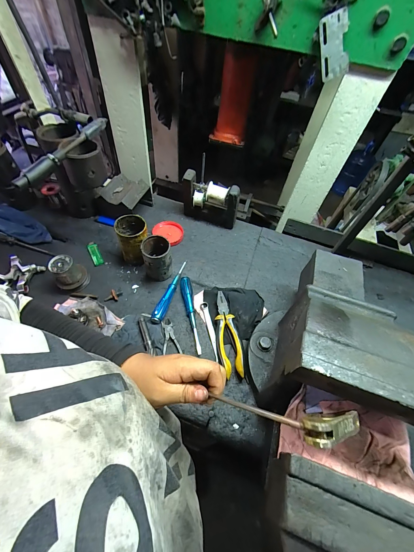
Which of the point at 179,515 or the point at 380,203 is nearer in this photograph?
the point at 179,515

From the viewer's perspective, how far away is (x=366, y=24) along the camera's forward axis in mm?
455

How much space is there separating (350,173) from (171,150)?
1881mm

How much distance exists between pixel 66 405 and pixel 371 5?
2.522ft

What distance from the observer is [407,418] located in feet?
0.821

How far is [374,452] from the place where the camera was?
290 millimetres

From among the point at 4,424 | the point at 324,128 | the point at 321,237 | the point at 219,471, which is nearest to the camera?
the point at 4,424

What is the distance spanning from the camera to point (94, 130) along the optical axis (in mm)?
562

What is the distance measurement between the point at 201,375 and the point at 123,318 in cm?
35.5

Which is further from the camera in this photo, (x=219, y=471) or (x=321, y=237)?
(x=219, y=471)

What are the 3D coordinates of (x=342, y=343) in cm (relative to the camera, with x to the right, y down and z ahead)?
(15.7, 7.8, 27.2)

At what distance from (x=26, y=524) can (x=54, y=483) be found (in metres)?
0.018

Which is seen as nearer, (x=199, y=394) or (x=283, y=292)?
(x=199, y=394)

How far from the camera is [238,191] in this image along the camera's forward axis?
0.639 metres

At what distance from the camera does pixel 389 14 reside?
0.443 metres

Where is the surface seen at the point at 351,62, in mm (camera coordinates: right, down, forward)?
(305, -453, 497)

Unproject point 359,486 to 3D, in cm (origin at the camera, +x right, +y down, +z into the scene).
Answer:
(12.3, 17.0, 18.9)

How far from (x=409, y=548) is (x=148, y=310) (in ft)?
1.661

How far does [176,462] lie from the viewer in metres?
0.293

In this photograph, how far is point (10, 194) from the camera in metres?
0.678

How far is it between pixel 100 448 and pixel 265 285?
1.765ft

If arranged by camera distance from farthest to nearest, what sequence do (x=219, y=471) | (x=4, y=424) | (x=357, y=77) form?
(x=219, y=471)
(x=357, y=77)
(x=4, y=424)

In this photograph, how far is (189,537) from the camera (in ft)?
0.822
